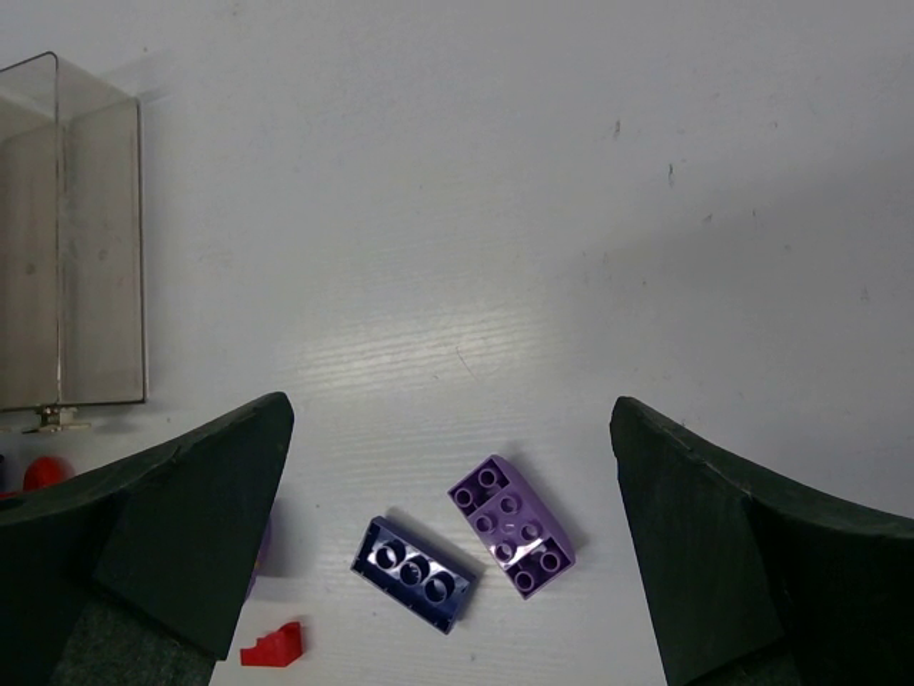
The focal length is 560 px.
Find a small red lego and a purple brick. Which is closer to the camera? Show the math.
Small red lego: at (280, 646), depth ≈ 31.9 cm
Purple brick: at (506, 513), depth ≈ 27.4 cm
Comparison: 27.4 < 31.9
Closer to the camera: purple brick
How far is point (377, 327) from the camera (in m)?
0.33
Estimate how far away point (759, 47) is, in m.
0.27
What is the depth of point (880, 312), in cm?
24.6
